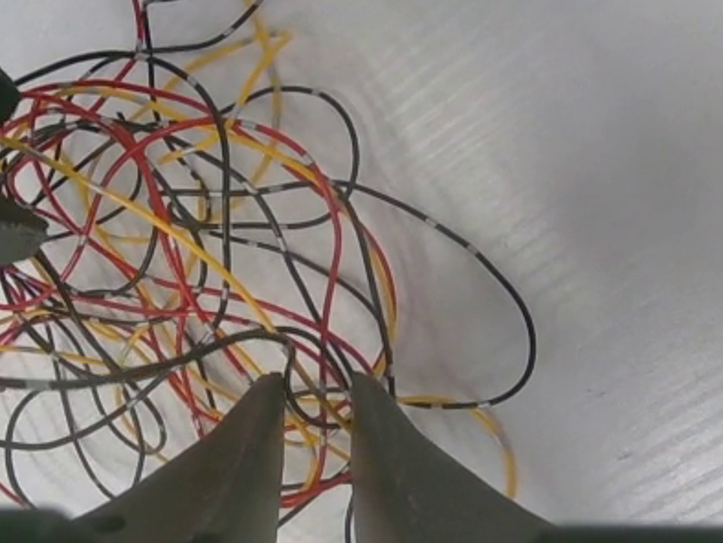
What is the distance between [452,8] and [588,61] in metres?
0.04

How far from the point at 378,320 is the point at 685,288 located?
7.2 cm

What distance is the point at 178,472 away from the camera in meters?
0.09

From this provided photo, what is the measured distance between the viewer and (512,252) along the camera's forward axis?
17.6 centimetres

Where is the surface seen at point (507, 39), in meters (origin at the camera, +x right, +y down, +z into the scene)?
(0.035, -0.055, 0.176)

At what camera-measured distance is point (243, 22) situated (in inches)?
7.70

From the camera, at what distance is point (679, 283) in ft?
0.54

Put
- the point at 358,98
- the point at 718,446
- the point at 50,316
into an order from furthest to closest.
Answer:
the point at 50,316 > the point at 358,98 > the point at 718,446

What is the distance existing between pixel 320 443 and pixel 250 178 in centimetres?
7.5

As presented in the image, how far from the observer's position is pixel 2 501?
0.23 m

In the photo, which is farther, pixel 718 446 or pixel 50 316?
pixel 50 316

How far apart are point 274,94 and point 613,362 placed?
0.11 metres

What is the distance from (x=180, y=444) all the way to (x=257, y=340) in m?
0.04

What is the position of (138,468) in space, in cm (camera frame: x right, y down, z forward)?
(-6.8, 6.0, 21.0)

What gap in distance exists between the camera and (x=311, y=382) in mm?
191

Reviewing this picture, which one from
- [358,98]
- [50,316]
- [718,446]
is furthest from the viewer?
[50,316]

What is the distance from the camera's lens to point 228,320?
20.0 cm

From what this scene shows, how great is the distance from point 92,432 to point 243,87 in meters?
0.11

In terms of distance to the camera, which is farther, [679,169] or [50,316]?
[50,316]

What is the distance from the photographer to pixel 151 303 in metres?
0.21

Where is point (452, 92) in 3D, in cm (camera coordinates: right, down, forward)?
(2.2, -4.4, 18.0)

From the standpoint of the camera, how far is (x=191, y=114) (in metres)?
0.20
